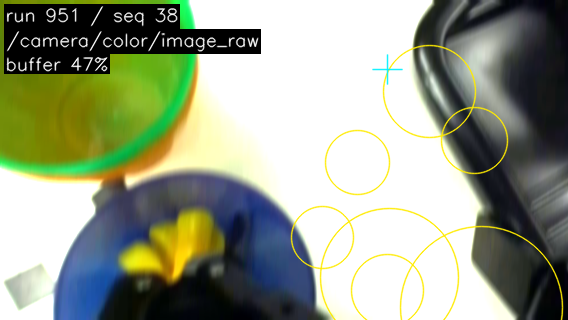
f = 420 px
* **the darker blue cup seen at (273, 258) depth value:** 0.15 meters
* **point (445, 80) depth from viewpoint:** 0.20 meters
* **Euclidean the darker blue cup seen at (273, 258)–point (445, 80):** 0.12 meters
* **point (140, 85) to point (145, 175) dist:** 0.04 meters
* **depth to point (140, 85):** 0.20 meters
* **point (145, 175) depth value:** 0.20 meters
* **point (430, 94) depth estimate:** 0.21 meters
